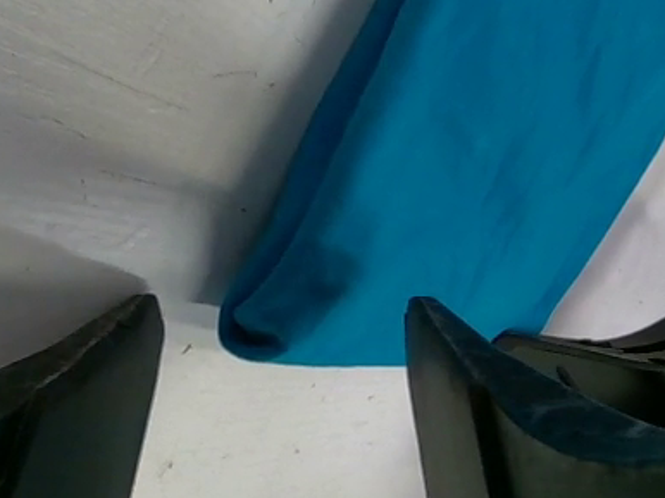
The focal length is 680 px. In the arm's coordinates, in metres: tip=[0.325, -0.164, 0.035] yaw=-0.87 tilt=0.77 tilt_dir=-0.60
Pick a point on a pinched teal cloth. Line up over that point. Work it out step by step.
Pinched teal cloth: at (550, 16)
Going straight down, the gripper lands at: (255, 291)
Offset right in the picture ~ 0.093 m
Offset up in the picture ~ 0.041 m
Picture right, in the arm's axes = (cos(yaw), sin(yaw)) = (cos(-0.87), sin(-0.87)) = (0.645, -0.764)
Picture up, in the arm's axes = (-sin(yaw), cos(yaw)) = (0.764, 0.645)
Move = offset right * picture right + offset up * picture up = 0.093 * (0.645, -0.764) + 0.041 * (0.764, 0.645) = (0.091, -0.045) m
Target = tip + move = (0.325, -0.164) + (0.091, -0.045) = (0.416, -0.209) m
Distance to move = sqrt(0.091**2 + (-0.045)**2) = 0.102 m
Lined up before the move (within 0.02 m)? 0.102 >= 0.02, so no
